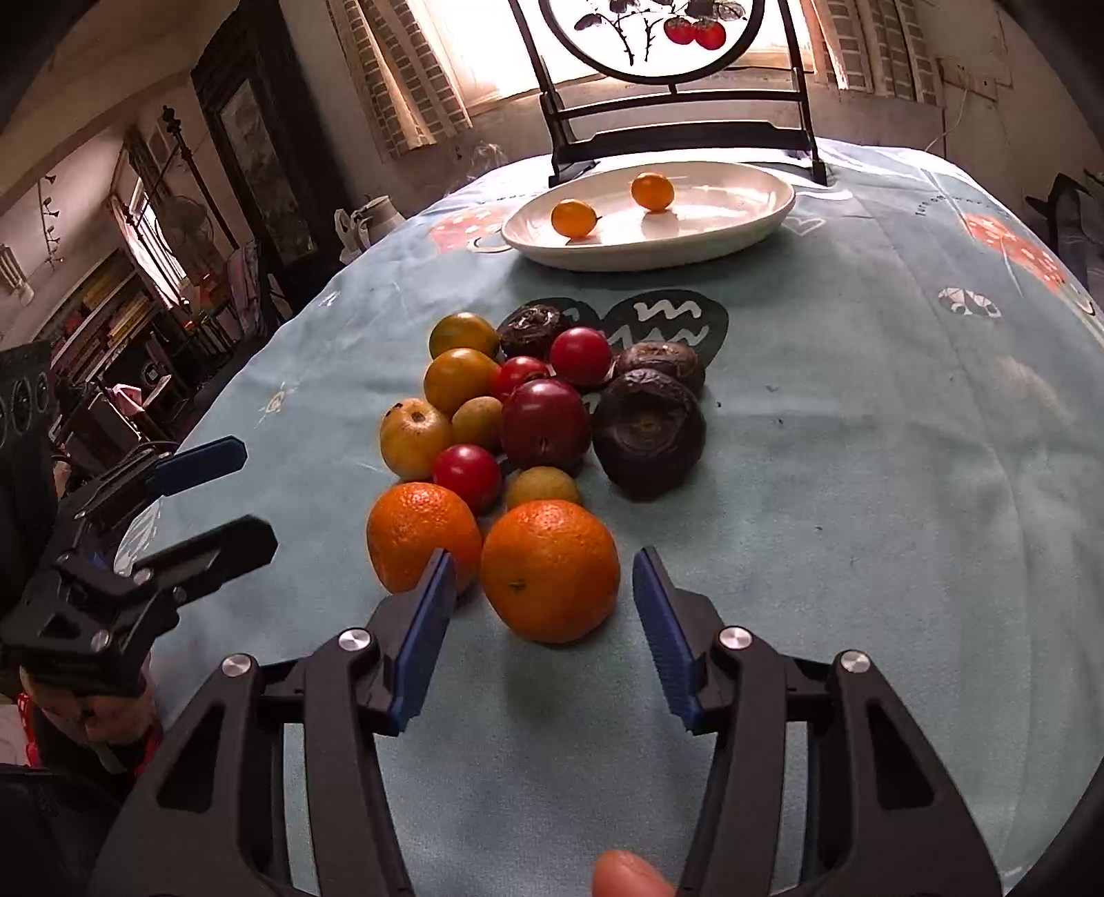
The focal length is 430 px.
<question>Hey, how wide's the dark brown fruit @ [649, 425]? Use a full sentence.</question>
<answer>Edge to edge, the dark brown fruit @ [649, 425] spans 43 mm.</answer>
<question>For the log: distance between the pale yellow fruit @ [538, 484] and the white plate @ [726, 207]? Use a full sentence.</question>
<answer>Going straight from the pale yellow fruit @ [538, 484] to the white plate @ [726, 207] covers 324 mm.</answer>
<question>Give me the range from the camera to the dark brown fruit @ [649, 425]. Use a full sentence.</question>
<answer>From the lens, the dark brown fruit @ [649, 425] is about 155 mm away.</answer>
